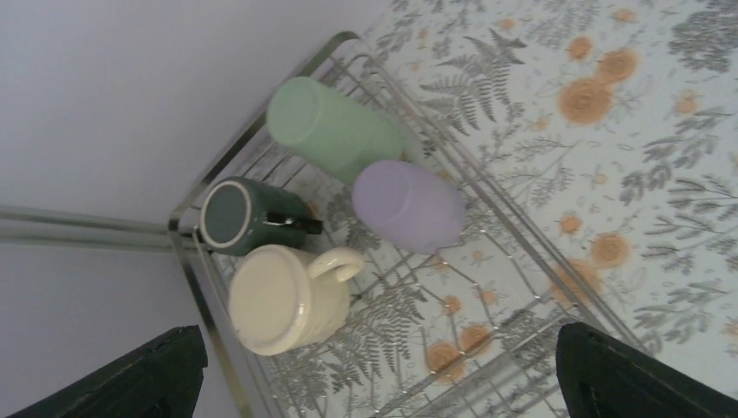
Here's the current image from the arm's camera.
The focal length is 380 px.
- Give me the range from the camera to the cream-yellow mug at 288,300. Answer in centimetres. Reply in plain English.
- It's roughly 34 centimeters from the lens.
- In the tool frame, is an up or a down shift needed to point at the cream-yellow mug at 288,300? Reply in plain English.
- In the gripper frame, pointing straight at the cream-yellow mug at 288,300 requires the gripper to move down.
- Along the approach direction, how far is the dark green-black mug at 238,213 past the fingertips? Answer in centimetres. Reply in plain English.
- The dark green-black mug at 238,213 is 27 centimeters ahead.
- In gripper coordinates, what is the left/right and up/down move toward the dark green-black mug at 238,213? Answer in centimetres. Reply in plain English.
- Move 14 centimeters to the left and 10 centimeters down.
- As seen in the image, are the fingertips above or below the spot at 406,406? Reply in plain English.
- The fingertips appear above the spot at 406,406 in the image.
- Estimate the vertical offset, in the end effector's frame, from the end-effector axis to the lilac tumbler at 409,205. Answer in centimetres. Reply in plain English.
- The gripper's vertical error to the lilac tumbler at 409,205, expressed in its own frame, is 5 centimeters down.
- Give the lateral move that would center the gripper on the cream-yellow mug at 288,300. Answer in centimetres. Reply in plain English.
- Roughly 8 centimeters to the left.
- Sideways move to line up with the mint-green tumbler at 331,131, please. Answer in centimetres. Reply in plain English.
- Maybe 4 centimeters to the left.
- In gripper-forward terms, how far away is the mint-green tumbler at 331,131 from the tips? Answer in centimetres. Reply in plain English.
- Approximately 24 centimeters.
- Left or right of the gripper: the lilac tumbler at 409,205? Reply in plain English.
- That's right.
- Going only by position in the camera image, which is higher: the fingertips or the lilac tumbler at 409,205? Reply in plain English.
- In the camera image, the lilac tumbler at 409,205 appears higher than the fingertips.
